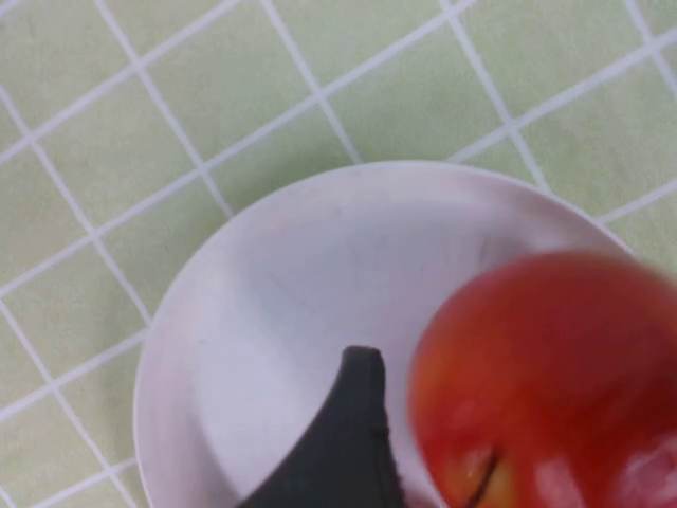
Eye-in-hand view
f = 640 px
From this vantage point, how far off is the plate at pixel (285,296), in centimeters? It's 22.5 cm away.
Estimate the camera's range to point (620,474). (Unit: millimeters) About 124 mm.
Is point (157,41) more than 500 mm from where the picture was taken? No.
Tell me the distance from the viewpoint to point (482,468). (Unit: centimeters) Its depth is about 14.2 cm.
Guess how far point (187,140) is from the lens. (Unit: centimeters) The camera is 22.5 cm from point (187,140).
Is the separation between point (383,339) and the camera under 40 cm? Yes.
